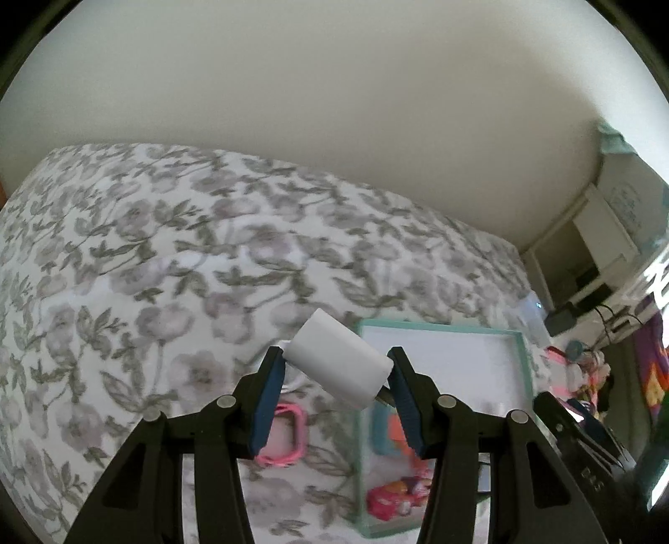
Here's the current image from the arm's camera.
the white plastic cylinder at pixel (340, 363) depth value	0.100 m
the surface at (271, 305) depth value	0.276 m
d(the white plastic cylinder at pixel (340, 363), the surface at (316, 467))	0.175 m
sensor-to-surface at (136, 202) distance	0.287 m
